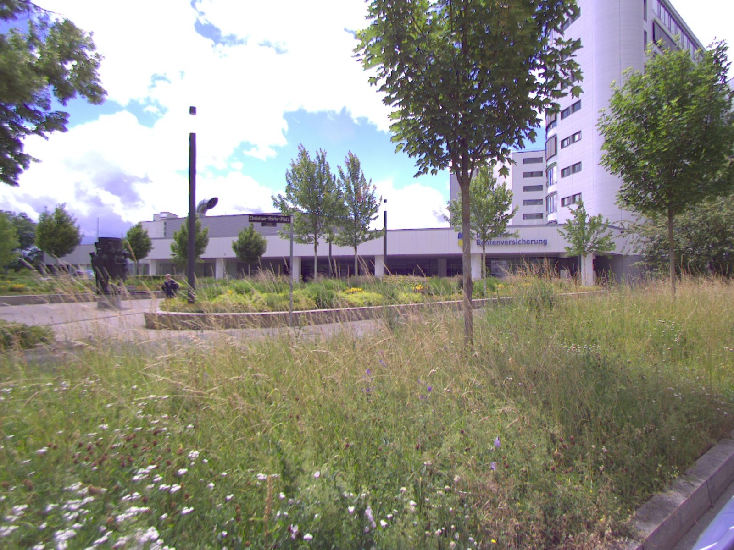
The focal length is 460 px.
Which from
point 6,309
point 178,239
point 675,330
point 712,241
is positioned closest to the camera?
point 675,330

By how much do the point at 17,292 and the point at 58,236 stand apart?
7688 mm

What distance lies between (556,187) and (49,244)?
49.3 meters

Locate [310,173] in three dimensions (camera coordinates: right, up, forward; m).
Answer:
(-2.41, 4.26, 19.77)

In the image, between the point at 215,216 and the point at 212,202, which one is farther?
the point at 212,202

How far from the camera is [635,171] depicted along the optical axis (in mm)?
11905

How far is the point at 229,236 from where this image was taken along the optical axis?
51937 millimetres

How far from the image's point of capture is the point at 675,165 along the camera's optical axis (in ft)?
35.6

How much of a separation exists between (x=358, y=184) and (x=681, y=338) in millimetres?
17840

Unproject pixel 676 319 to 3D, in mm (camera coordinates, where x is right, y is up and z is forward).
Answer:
(4666, -641, 6698)

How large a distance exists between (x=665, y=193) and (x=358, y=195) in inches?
548

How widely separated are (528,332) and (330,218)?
46.3ft

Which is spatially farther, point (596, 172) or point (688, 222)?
point (596, 172)

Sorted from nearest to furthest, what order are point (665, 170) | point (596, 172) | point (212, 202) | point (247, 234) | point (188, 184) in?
1. point (665, 170)
2. point (188, 184)
3. point (247, 234)
4. point (596, 172)
5. point (212, 202)

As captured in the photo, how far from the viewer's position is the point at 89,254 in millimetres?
22718

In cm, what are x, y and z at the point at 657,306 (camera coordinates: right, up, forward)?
(492, -51, 755)

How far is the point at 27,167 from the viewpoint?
458 inches

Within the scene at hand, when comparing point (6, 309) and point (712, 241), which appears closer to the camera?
point (712, 241)

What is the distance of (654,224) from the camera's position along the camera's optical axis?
19.1 meters

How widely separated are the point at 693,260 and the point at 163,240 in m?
53.1

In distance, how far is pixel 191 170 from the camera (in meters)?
13.7

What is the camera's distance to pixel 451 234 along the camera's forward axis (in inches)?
1704

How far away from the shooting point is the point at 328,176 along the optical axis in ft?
65.0
